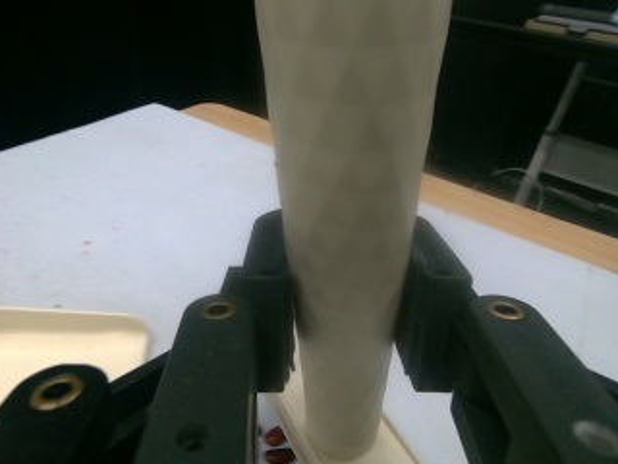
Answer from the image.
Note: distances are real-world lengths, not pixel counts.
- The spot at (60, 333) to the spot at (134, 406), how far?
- Straight line: 20.8 cm.
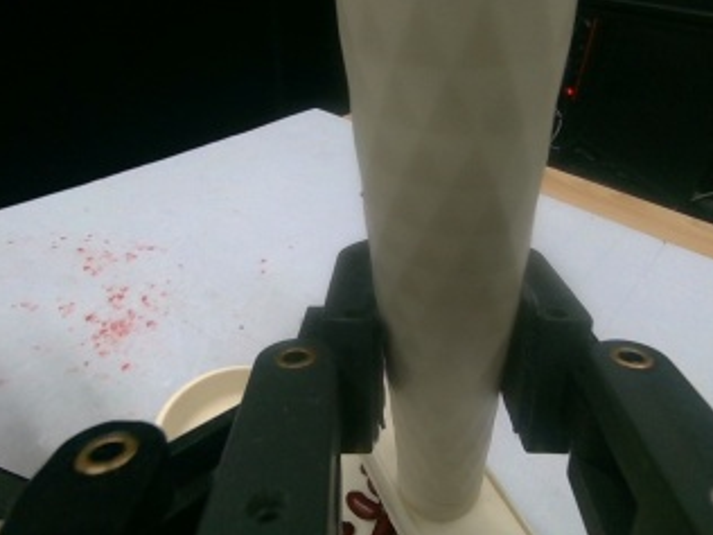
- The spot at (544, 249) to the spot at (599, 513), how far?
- Straight line: 31.2 cm.
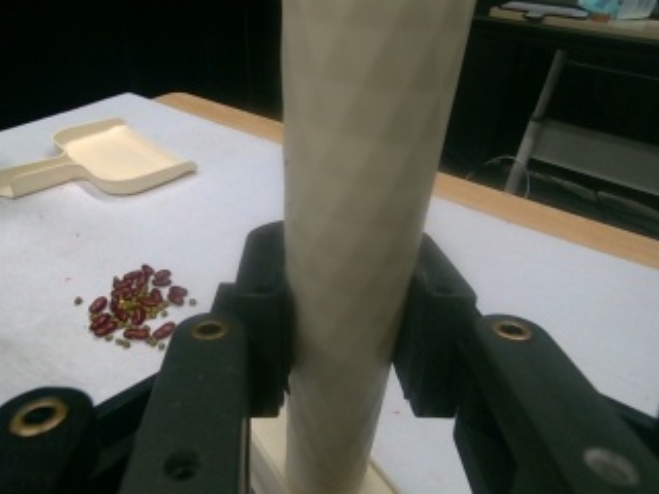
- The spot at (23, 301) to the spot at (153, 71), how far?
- Straight line: 128.1 cm.
